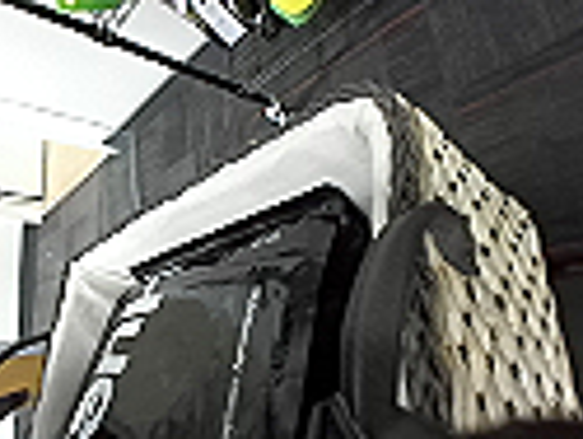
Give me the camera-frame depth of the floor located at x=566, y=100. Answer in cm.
about 75.1 cm
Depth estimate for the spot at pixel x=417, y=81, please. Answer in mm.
about 965 mm
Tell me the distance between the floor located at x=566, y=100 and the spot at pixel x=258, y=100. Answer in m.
about 0.722 m
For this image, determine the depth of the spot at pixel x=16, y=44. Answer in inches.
about 54.3 in
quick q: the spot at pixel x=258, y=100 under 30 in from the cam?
no
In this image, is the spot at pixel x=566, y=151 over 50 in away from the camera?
no
